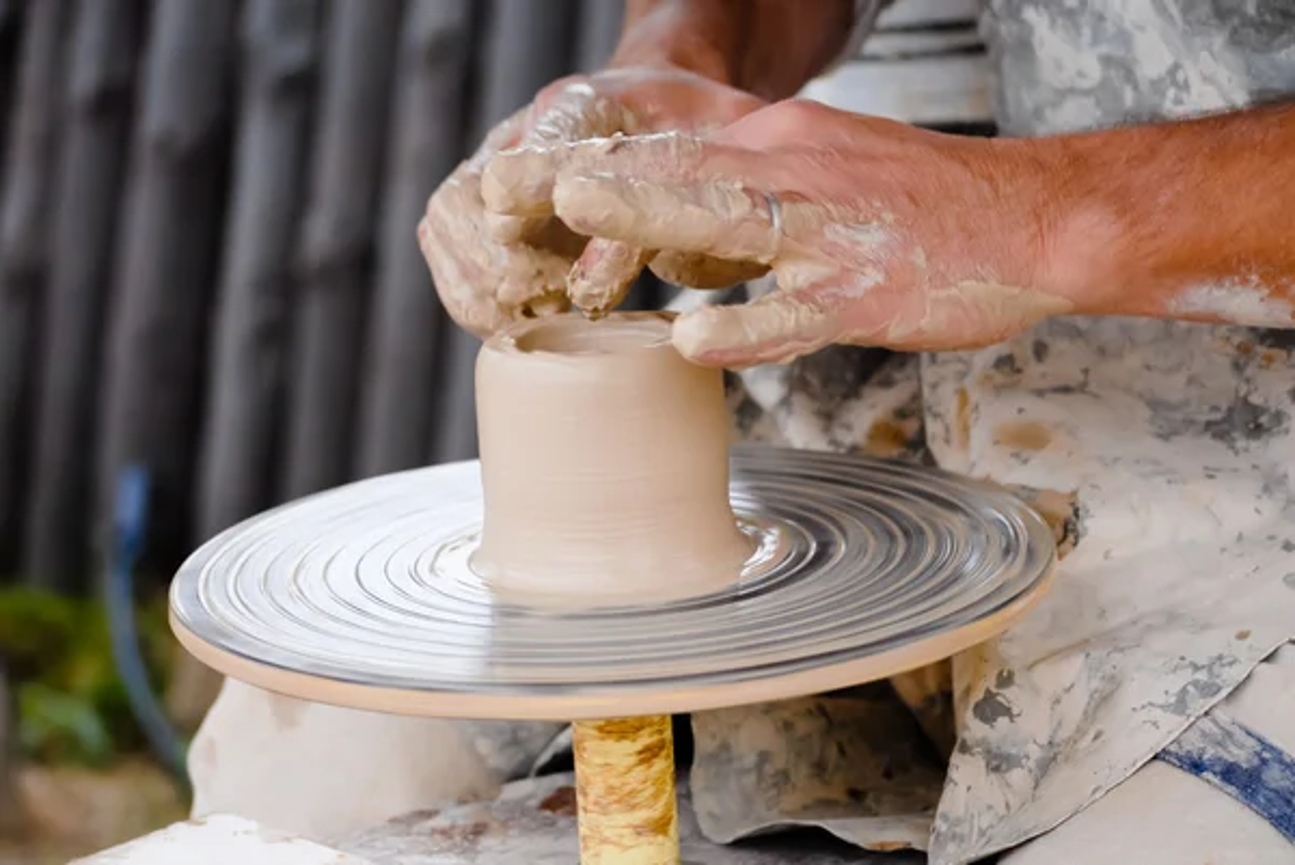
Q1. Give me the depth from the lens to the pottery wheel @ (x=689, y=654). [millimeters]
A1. Approximately 836 mm

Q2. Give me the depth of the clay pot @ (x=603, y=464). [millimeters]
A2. Approximately 896 mm

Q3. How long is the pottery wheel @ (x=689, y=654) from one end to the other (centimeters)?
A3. Approximately 29.1 cm

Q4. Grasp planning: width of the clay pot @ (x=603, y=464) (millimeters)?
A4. Approximately 87 mm

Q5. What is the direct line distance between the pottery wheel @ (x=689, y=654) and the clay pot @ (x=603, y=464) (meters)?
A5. Approximately 0.088 m

